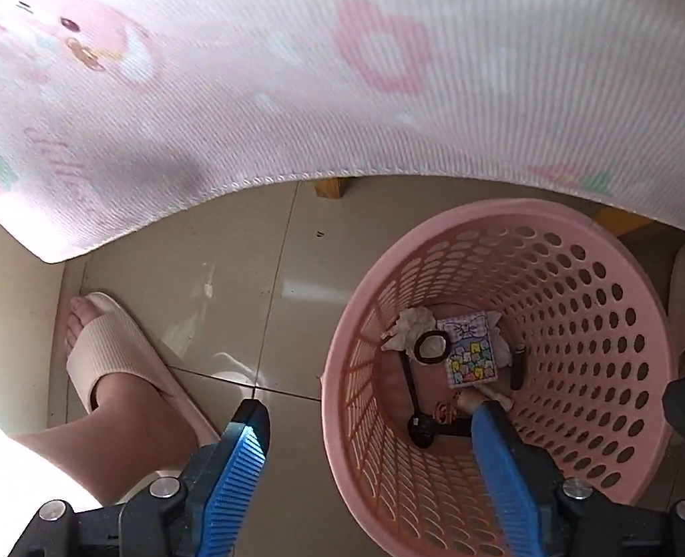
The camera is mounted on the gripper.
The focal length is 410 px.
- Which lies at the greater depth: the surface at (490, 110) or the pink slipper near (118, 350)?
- The pink slipper near (118, 350) sits farther back.
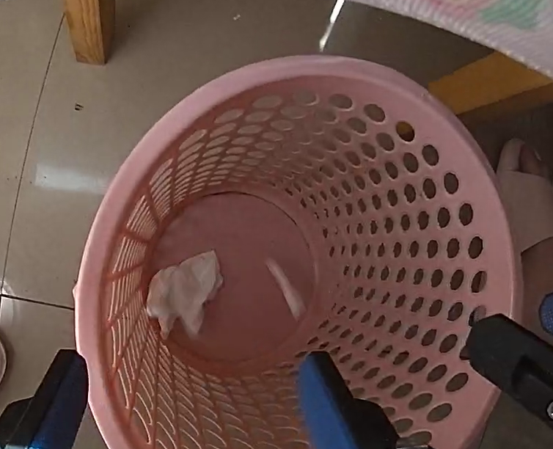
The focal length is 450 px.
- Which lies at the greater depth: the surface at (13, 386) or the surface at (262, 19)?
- The surface at (262, 19) sits farther back.
